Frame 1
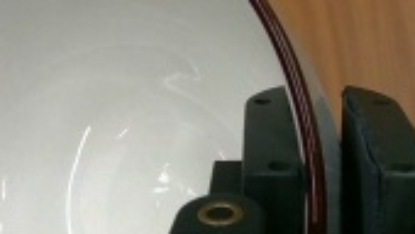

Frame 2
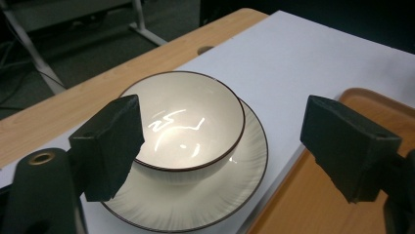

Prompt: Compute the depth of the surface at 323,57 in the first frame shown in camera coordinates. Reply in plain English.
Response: Its depth is about 21.4cm.

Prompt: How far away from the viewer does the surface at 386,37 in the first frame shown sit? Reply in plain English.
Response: Close to 21.1cm.

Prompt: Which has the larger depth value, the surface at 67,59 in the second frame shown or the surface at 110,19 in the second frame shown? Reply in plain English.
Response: I think the surface at 110,19 in the second frame shown.

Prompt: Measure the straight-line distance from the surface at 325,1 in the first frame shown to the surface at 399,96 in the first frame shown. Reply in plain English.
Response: I get 5.1cm.

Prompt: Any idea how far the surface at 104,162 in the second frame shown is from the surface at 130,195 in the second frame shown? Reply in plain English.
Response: Just about 13.8cm.

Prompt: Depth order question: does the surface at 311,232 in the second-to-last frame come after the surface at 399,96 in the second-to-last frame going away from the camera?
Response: no

